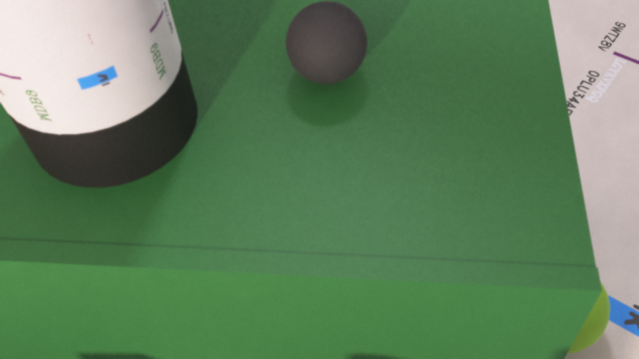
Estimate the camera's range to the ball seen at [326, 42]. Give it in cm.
33.9 centimeters
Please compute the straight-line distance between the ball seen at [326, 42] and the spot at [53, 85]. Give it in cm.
13.0 centimeters
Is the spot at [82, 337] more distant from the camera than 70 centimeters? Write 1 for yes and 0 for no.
0
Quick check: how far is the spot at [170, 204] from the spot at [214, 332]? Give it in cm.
7.4 centimeters
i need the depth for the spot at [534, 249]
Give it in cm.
30.1 centimeters
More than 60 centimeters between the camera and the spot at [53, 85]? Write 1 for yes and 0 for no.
0
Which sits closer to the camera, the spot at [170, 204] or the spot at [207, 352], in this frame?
the spot at [170, 204]
